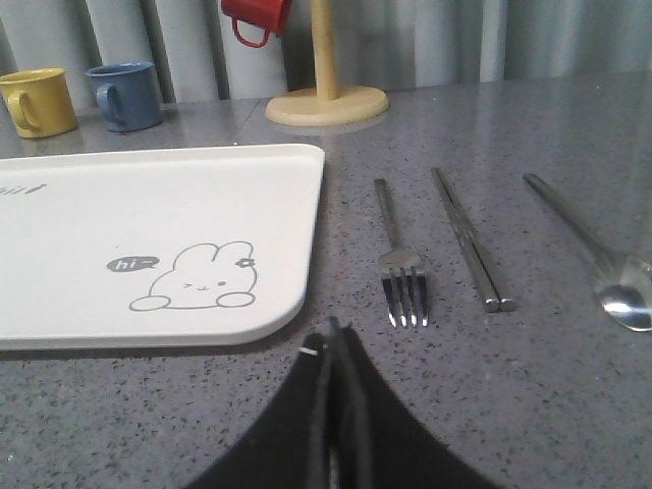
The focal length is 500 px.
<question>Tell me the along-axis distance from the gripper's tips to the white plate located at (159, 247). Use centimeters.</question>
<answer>About 20.3 centimetres along the axis.</answer>
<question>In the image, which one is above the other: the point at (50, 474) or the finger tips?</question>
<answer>In the image, the finger tips are above the point at (50, 474).</answer>
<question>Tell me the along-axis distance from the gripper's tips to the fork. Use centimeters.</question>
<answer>About 14.3 centimetres along the axis.</answer>
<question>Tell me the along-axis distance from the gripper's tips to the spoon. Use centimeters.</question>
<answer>About 13.1 centimetres along the axis.</answer>
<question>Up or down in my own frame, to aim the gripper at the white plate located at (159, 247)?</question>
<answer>It's down in the gripper's frame.</answer>
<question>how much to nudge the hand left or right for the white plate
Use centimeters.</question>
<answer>Around 11.0 centimetres to the left.</answer>
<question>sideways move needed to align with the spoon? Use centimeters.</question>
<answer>Looks like 14.5 centimetres to the right.</answer>
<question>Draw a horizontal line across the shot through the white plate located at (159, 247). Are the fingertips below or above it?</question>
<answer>In the shot, the fingertips are below the white plate located at (159, 247).</answer>
